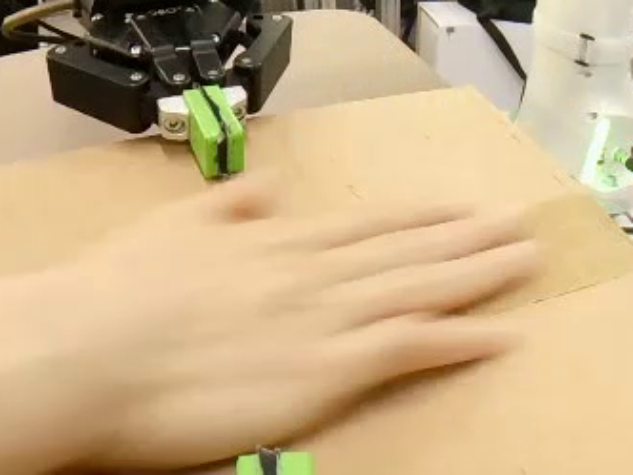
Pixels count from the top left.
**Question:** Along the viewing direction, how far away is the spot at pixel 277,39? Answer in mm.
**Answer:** 331 mm

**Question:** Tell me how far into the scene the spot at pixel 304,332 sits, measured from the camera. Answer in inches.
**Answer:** 7.6 in

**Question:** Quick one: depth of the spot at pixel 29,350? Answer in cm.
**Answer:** 15.7 cm

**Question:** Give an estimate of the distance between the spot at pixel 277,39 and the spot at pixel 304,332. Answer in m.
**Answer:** 0.186 m

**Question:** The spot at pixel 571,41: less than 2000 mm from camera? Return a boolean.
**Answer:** true

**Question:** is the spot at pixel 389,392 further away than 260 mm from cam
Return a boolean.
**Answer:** false

